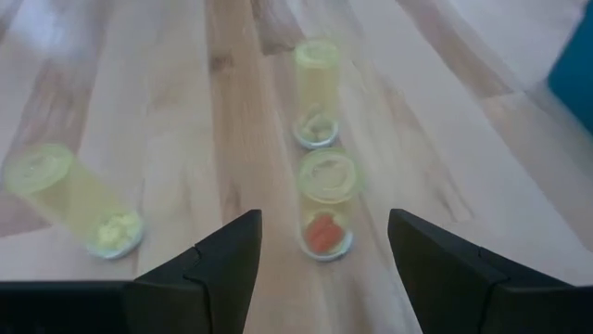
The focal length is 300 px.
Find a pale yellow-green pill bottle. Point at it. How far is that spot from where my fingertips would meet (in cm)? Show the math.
Where the fingertips would meet: pixel (326, 219), depth ~ 10.9 cm
Pale yellow-green pill bottle: pixel (316, 51), depth ~ 14.4 cm
Ahead = object depth - fingertip depth = 14.4 - 10.9 = 3.5 cm
Right of the fingertips ~ -0.1 cm
Down from the fingertips ~ -7.4 cm
Total distance = sqrt(ahead**2 + right**2 + down**2) = sqrt(3.5**2 + (-0.1)**2 + (-7.4)**2) = 8.2 cm
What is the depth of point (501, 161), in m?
0.176
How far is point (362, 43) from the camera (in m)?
0.241
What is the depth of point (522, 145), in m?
0.182
